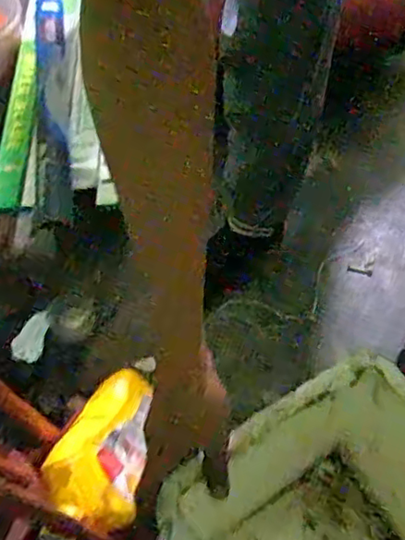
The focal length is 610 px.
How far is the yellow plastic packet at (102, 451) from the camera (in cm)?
70.1
